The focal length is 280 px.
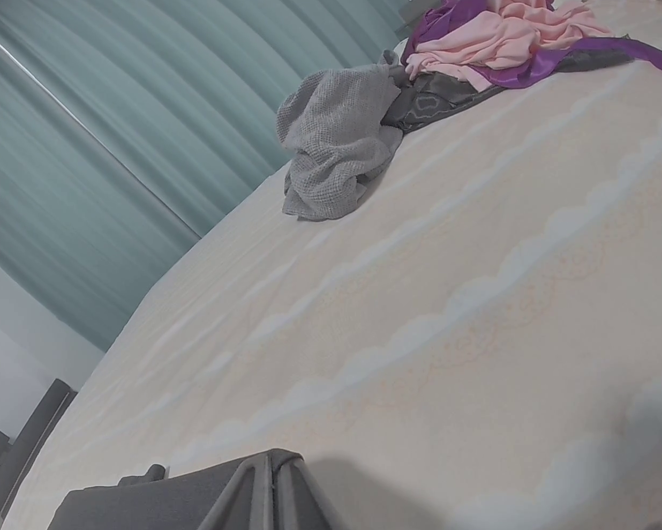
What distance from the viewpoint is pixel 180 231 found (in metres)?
1.52

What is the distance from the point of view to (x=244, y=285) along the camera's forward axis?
295 mm

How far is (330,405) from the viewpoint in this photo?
0.363 ft

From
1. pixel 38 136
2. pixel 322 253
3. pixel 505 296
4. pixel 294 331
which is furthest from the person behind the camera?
pixel 38 136

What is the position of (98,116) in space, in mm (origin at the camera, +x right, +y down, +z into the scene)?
(-1210, -907, 1135)

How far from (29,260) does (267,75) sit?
2228 mm

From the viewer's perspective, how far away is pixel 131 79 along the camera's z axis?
109.9cm

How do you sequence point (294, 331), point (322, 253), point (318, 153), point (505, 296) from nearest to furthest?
point (505, 296) → point (294, 331) → point (322, 253) → point (318, 153)

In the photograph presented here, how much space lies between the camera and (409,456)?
0.08 m

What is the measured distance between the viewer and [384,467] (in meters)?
0.08

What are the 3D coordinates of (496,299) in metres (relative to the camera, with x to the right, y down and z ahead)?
(0.066, 0.011, 0.105)

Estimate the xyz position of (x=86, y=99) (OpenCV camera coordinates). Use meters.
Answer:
(-1.266, -1.013, 1.075)

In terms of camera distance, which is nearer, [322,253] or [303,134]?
[322,253]

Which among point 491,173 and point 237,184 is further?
point 237,184

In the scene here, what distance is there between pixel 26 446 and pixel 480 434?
251.5 cm

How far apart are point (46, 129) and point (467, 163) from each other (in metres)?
2.12

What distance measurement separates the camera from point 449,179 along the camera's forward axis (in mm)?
199

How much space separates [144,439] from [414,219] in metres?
0.28

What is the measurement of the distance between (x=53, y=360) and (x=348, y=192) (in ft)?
8.64

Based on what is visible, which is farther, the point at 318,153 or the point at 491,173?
the point at 318,153

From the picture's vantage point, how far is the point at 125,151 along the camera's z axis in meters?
1.26

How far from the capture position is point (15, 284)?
1.41 meters

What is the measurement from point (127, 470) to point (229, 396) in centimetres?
13.3
